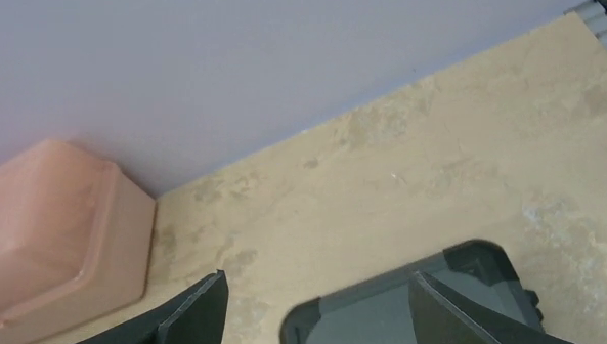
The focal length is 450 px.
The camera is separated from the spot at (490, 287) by 314 mm.
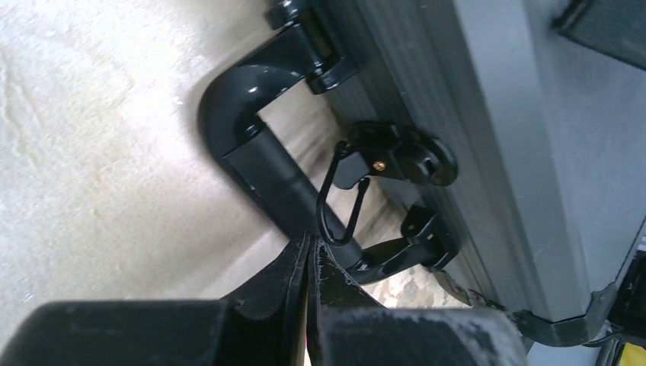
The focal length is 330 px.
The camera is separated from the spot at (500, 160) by 112 mm.
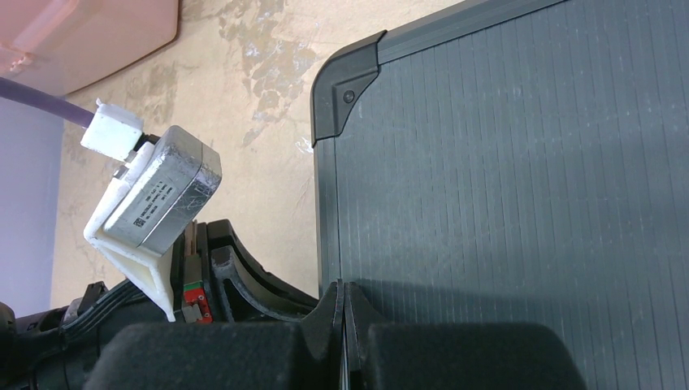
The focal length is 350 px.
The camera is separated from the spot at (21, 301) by 629 mm.
